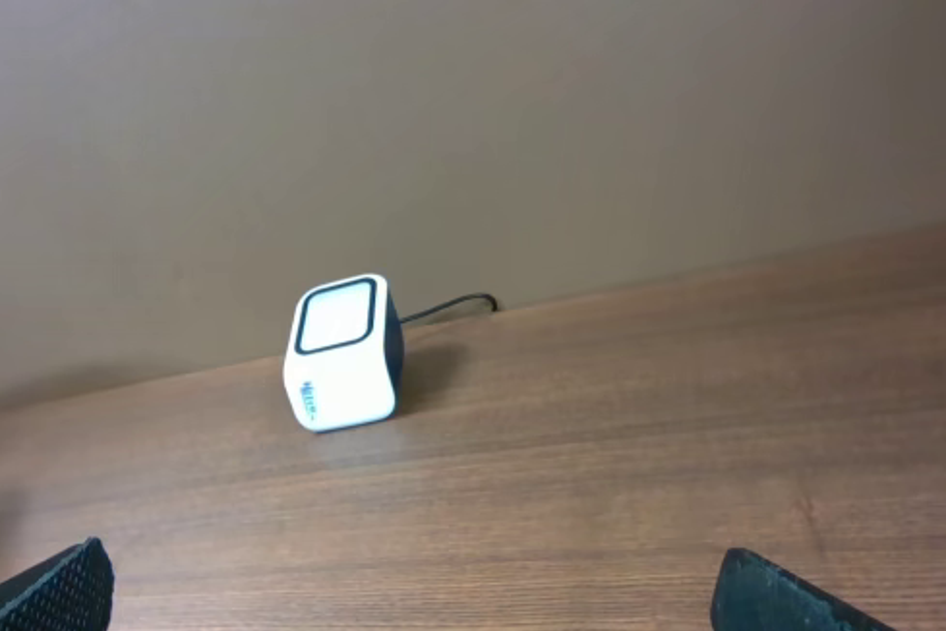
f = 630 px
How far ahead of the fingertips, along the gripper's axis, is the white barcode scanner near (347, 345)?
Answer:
39 cm.
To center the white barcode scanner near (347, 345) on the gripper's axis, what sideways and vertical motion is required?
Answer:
Left 6 cm / down 14 cm.
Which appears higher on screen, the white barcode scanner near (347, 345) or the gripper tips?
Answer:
The white barcode scanner near (347, 345).
